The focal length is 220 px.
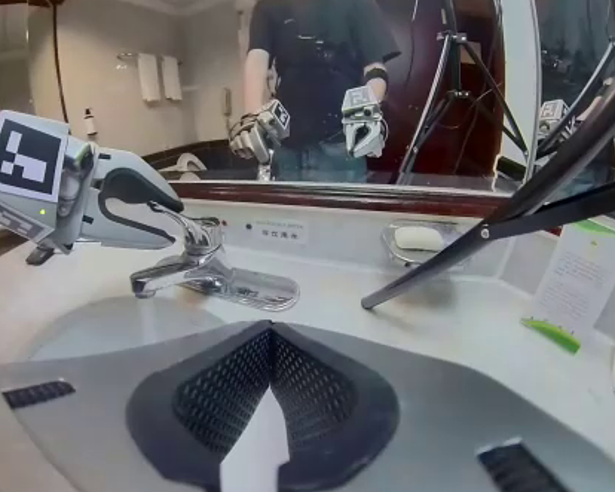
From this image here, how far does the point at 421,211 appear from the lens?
0.289 meters

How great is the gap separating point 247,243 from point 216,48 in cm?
195.3

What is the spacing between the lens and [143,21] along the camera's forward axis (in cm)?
87.2

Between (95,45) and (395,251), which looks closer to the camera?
(395,251)

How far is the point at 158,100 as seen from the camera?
1221mm

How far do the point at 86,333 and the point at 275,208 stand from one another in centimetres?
35.0

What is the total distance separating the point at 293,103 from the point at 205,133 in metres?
1.383

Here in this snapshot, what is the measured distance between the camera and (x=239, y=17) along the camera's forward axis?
1164 millimetres

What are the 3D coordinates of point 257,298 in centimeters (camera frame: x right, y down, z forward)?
(-6.8, 7.4, 31.0)

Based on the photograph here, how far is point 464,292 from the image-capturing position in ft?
0.983

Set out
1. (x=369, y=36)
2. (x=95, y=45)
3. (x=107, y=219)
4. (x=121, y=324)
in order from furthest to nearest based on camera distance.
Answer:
(x=95, y=45)
(x=369, y=36)
(x=121, y=324)
(x=107, y=219)

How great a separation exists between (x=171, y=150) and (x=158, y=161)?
180 mm

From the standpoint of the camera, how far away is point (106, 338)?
0.232 m

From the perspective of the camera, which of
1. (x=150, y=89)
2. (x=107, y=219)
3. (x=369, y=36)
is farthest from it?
(x=150, y=89)

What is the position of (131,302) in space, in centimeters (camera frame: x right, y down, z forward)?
(-27.3, 10.1, 29.2)

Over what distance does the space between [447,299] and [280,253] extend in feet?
0.877

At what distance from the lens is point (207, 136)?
1.755 metres

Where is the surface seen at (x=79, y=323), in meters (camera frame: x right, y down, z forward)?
(-0.342, 0.139, 0.241)

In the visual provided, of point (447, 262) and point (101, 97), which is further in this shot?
point (101, 97)

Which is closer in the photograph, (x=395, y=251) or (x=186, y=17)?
(x=395, y=251)

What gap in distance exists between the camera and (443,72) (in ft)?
1.179

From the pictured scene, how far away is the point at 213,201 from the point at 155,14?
205.3cm

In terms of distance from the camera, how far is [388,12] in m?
0.843
